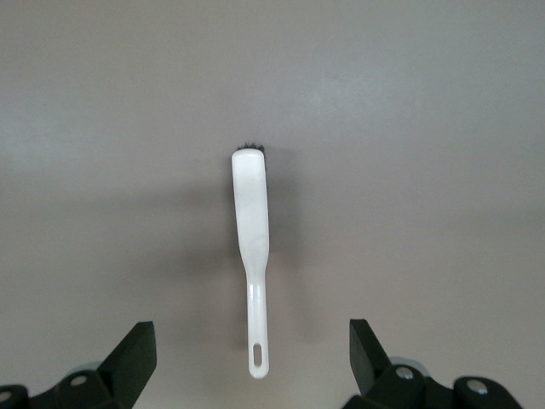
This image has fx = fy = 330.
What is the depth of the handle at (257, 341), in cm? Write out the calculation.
Real size ≈ 13.1 cm
Endpoints: (256, 280), (259, 378)
Size in pixels = √((259 - 256)² + (378 - 280)²) = 98 px
Distance from the camera = focal length · real size / size in pixels = 330 · 13.1 / 98 = 44.1 cm
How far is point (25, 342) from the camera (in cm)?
49.9
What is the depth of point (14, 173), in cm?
44.9
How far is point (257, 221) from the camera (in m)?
0.403
